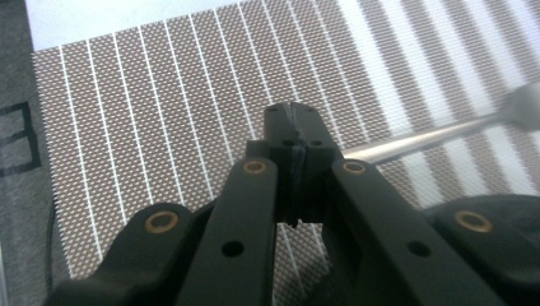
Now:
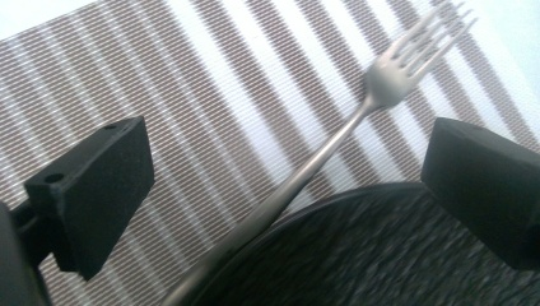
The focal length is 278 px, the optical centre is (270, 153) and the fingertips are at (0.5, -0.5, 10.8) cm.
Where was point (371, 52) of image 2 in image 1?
[520, 78]
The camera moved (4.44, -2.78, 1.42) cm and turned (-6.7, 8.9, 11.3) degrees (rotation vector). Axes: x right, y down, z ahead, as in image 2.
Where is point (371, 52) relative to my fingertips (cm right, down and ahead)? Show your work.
Same point in image 1: (520, 78)
Lens distortion: small
With the camera's turn undone = (520, 78) rotated by (6.7, -8.9, -11.3) degrees = (440, 12)
Shift in x = 440 - 371 = 69 px
Pixels from centre = 440 - 270 = 170 px
Depth = (focal length * move right - pixels from centre * move ahead) / shift = (278 * 4.44 - 170 * 1.42) / 69 = (1234.32 - 241.4) / 69 = 992.92 / 69 = 14.4 cm
Right of the camera = (x - centre x) * depth / focal length = (371 - 270) * 14.4 / 278 = 5.2 cm
Down from the camera = (y - centre y) * depth / focal length = (52 - 153) * 14.4 / 278 = -5.2 cm
From the fingertips = (right, down, depth) - fingertips = (5.2, -5.2, 14.4) - (0.5, -0.5, 10.8) = (4.7, -4.7, 3.6) cm
Would the fingertips close on that exact spot? no
